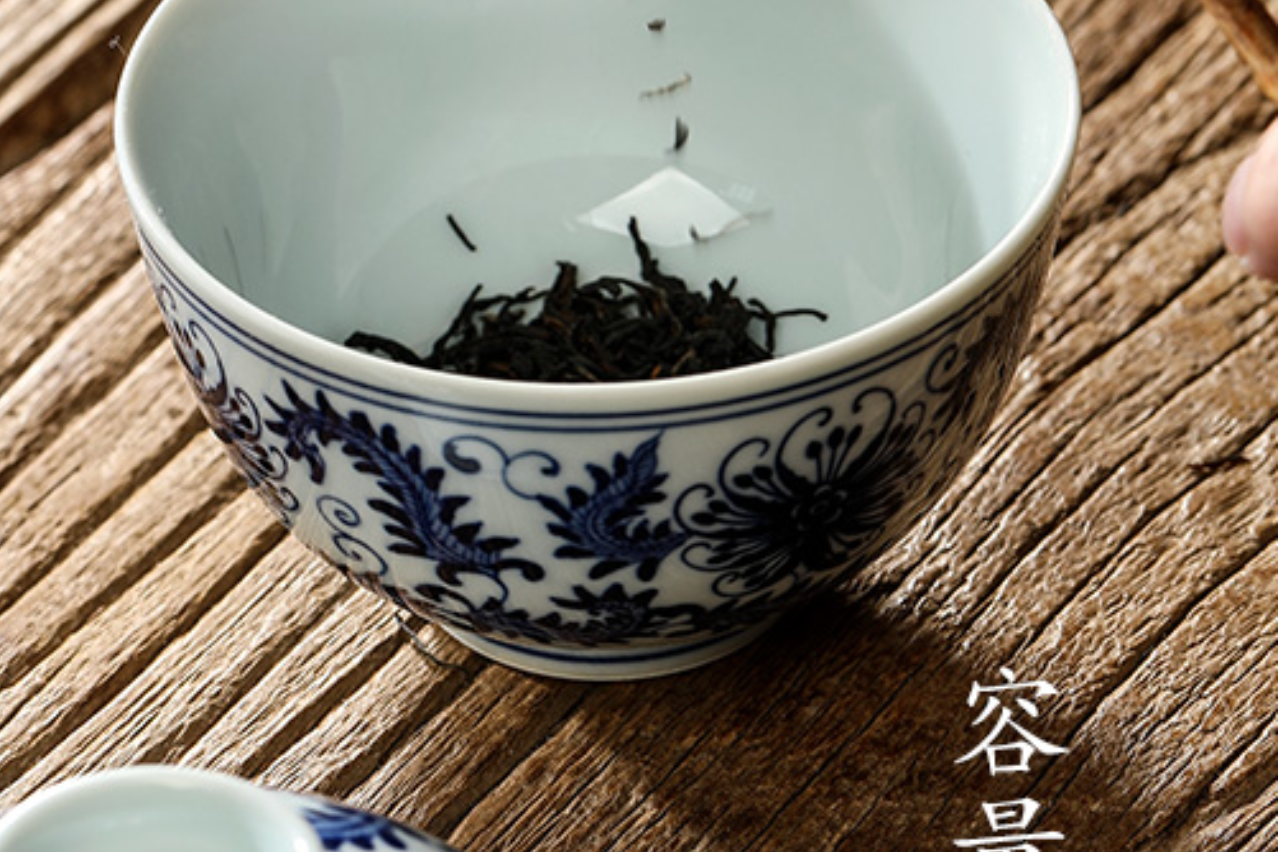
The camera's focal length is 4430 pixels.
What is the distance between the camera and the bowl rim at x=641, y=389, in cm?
about 48 cm
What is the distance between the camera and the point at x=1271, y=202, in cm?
about 49 cm
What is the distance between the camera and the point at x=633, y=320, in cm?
about 56 cm
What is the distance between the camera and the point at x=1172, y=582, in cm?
about 55 cm
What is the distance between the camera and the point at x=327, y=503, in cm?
about 51 cm
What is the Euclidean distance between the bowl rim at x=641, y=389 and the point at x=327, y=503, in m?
about 0.05 m
